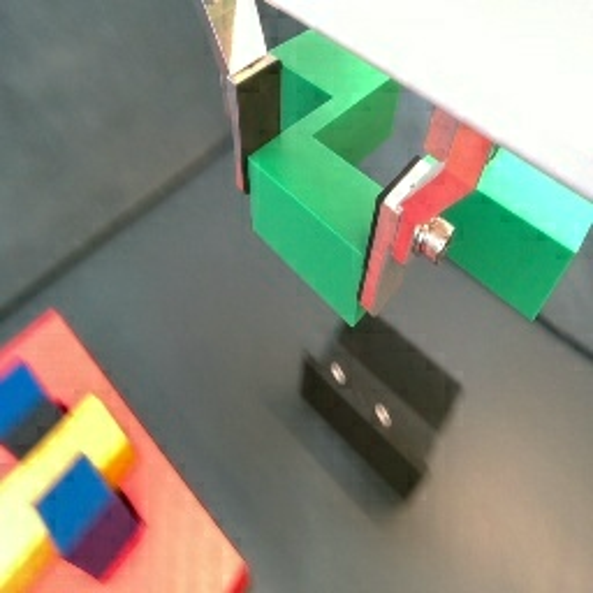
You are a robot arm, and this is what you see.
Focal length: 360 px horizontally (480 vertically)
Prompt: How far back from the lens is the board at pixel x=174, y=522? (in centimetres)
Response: 24.1 cm from the camera.

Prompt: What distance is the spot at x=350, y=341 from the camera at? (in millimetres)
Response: 366 mm, roughly.

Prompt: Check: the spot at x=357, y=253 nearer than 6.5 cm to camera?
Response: nope

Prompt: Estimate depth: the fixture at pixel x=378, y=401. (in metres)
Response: About 0.343 m.

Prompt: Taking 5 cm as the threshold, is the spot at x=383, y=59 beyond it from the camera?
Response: yep

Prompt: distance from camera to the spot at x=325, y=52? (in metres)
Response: About 0.211 m from the camera.

